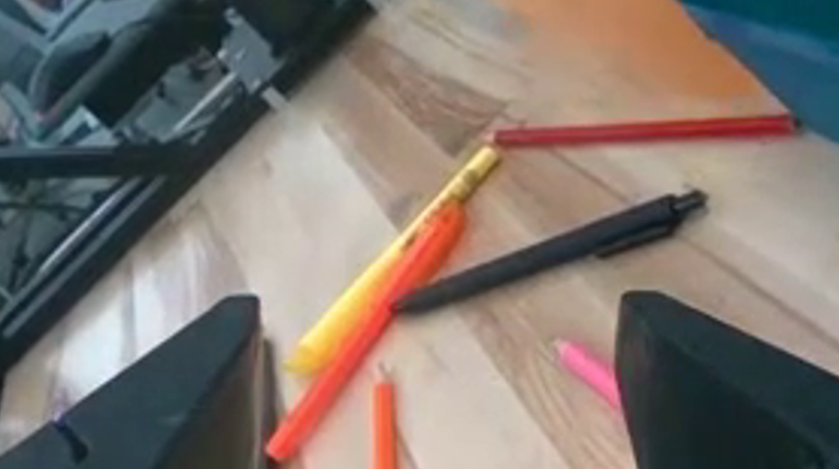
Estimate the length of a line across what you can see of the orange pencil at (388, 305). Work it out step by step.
Actual size: about 13.5 cm
Edges: (276, 458), (461, 207)
Apparent size = sqrt((461 - 276)^2 + (458 - 207)^2) = 312 px
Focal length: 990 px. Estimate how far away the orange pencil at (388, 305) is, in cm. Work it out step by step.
Distance from the camera = focal length * actual size / apparent size = 990 * 13.5 / 312 = 42.8 cm
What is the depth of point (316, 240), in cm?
54.5
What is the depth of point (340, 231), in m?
0.528
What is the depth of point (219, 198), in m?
0.710
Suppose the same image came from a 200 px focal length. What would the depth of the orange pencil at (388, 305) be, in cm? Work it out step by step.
Distance from the camera = focal length * actual size / apparent size = 200 * 13.5 / 312 = 8.7 cm
